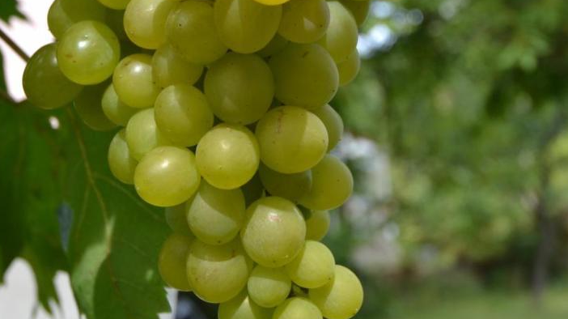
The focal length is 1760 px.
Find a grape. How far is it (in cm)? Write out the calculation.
Position in the image: (273, 231)
Opposite edges: (269, 266), (277, 197)
Size in the image = sqrt((277 - 269)^2 + (266 - 197)^2) = 69 px
Actual size: about 2.1 cm
Distance from the camera = focal length * actual size / size in the image = 1760 * 2.1 / 69 = 53.6 cm
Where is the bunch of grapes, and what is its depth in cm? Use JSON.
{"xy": [231, 55], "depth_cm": 53.7}
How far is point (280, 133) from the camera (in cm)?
53.3
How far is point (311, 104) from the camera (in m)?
0.541
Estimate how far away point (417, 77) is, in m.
3.758
